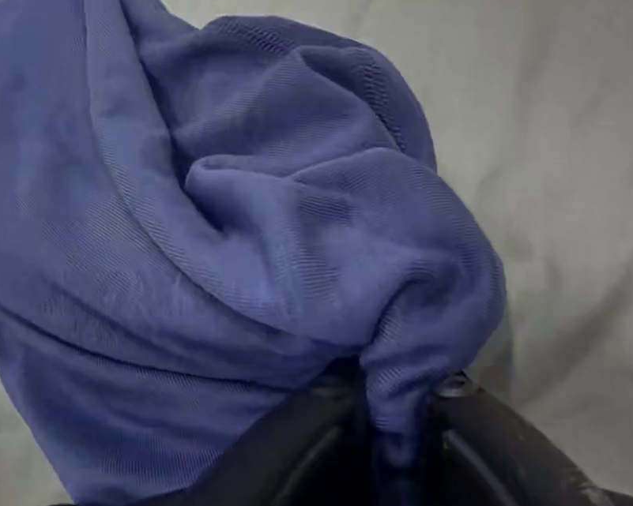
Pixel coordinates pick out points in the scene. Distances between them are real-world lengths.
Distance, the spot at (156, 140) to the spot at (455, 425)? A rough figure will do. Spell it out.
One hundred thirteen millimetres.
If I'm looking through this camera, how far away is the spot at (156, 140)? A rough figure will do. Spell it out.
One hundred thirty-two millimetres.
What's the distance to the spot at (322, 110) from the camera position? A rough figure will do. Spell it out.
One hundred sixteen millimetres.
